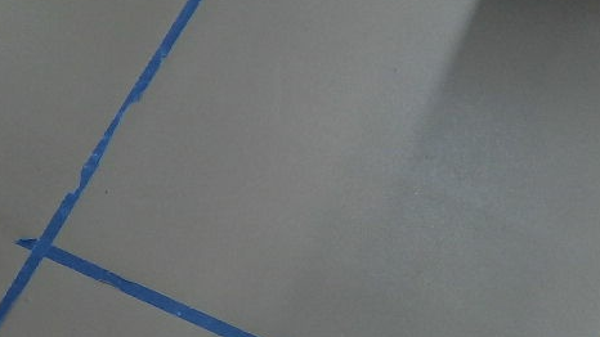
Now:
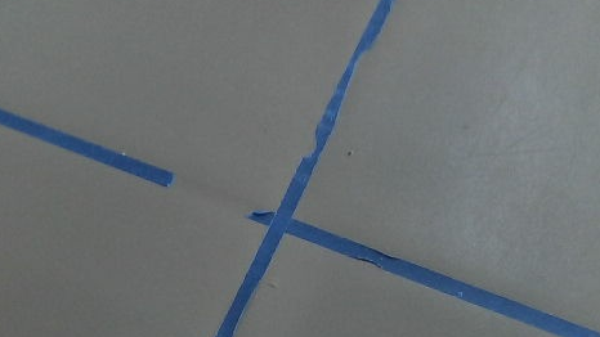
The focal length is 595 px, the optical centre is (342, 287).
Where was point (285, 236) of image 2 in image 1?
[43, 259]
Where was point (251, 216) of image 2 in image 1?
[18, 242]
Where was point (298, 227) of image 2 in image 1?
[55, 252]
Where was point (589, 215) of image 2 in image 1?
[293, 252]
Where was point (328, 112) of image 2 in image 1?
[94, 155]
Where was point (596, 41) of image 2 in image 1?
[327, 104]
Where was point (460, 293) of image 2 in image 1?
[179, 313]
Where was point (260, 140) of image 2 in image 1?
[34, 177]
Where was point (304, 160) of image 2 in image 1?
[68, 195]
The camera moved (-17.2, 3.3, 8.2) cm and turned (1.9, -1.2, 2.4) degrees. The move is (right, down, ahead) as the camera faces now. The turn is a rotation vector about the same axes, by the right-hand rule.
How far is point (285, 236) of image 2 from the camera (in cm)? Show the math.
In image 1: (43, 259)
Lens distortion: small
Corrected for the turn = (43, 259) rotated by (-1.9, 1.2, -2.4) degrees = (58, 291)
Shift in x = 58 − 285 = -227 px
Pixels from centre = 58 − 342 = -284 px
Depth = (focal length × move right − pixels from centre × move ahead) ÷ shift = (595 × (-17.2) − (-284) × 8.2) ÷ (-227) = (-10234 − (-2328.8)) ÷ (-227) = -7905.2 ÷ (-227) = 34.8 cm
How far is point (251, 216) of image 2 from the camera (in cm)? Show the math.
In image 1: (18, 242)
Lens distortion: small
Corrected for the turn = (18, 242) rotated by (-1.9, 1.2, -2.4) degrees = (33, 275)
Shift in x = 33 − 251 = -218 px
Pixels from centre = 33 − 342 = -309 px
Depth = (focal length × move right − pixels from centre × move ahead) ÷ shift = (595 × (-17.2) − (-309) × 8.2) ÷ (-218) = (-10234 − (-2533.8)) ÷ (-218) = -7700.2 ÷ (-218) = 35.3 cm
